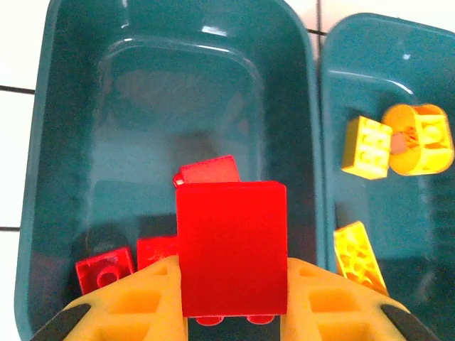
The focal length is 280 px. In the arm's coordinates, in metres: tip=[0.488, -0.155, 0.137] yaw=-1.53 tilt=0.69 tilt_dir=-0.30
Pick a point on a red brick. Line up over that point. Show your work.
Red brick: at (231, 246)
Going straight down, the gripper lands at: (184, 246)
Gap right in the picture ≈ -0.008 m, ignoring height (the point only appears right of the landing spot because of the viewpoint)
Gap up in the picture ≈ 0.011 m
Picture right, in the arm's axes = (cos(yaw), sin(yaw)) = (cos(-1.53), sin(-1.53)) = (0.041, -0.999)
Picture up, in the arm's axes = (-sin(yaw), cos(yaw)) = (0.999, 0.041)
Move = gap right × picture right + gap up × picture up = -0.008 × (0.041, -0.999) + 0.011 × (0.999, 0.041) = (0.011, 0.008) m
New position = tip + move = (0.488, -0.155) + (0.011, 0.008) = (0.499, -0.147) m
Length of the move = √(0.011² + 0.008²) = 0.014 m
Lined up before moving (within 0.02 m)? 0.014 < 0.02, so yes
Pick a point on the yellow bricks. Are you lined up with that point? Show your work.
Yellow bricks: at (366, 147)
Going straight down, the gripper lands at: (184, 246)
Gap right in the picture ≈ 0.152 m
Gap up in the picture ≈ 0.082 m
Picture right, in the arm's axes = (cos(yaw), sin(yaw)) = (cos(-1.53), sin(-1.53)) = (0.041, -0.999)
Picture up, in the arm's axes = (-sin(yaw), cos(yaw)) = (0.999, 0.041)
Move = gap right × picture right + gap up × picture up = 0.152 × (0.041, -0.999) + 0.082 × (0.999, 0.041) = (0.088, -0.148) m
New position = tip + move = (0.488, -0.155) + (0.088, -0.148) = (0.576, -0.303) m
Length of the move = √(0.088² + (-0.148)²) = 0.172 m
Lined up (within 0.02 m)? 0.172 ≥ 0.02, so no
